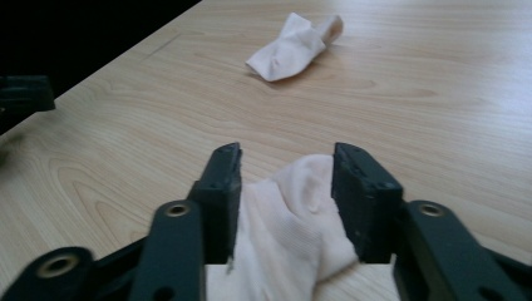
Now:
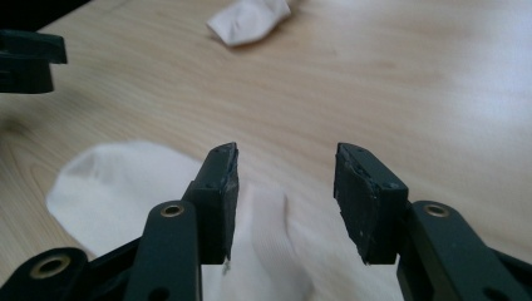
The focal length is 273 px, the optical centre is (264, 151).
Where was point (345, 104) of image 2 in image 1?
[392, 133]
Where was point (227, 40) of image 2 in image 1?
[267, 77]
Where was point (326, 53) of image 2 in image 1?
[365, 84]
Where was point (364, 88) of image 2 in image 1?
[408, 116]
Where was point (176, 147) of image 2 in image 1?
hidden
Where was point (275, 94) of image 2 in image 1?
[320, 126]
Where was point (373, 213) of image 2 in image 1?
on the gripper
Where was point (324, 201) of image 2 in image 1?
hidden
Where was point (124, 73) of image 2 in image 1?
[172, 112]
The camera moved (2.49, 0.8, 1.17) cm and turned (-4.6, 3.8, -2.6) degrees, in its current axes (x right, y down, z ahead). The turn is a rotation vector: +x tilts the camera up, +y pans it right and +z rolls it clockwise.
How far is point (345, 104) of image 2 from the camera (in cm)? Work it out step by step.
Match in image 1: (392, 133)
Lens distortion: small
Without the rotation = (392, 133) rotated by (4.6, -3.8, 2.6) degrees = (373, 117)
Parallax in x = 373 - 345 = 28 px
Pixels from centre = 373 - 264 = 109 px
Depth = (focal length * move right - pixels from centre * move ahead) / parallax = (273 * 2.49 - 109 * 1.17) / 28 = (679.77 - 127.53) / 28 = 552.24 / 28 = 19.7 cm
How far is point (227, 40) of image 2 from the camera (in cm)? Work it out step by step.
Match in image 1: (267, 77)
Lens distortion: small
Without the rotation = (267, 77) rotated by (4.6, -3.8, 2.6) degrees = (253, 53)
Parallax in x = 253 - 227 = 26 px
Pixels from centre = 253 - 264 = -11 px
Depth = (focal length * move right - pixels from centre * move ahead) / parallax = (273 * 2.49 - (-11) * 1.17) / 26 = (679.77 - (-12.87)) / 26 = 692.64 / 26 = 26.6 cm
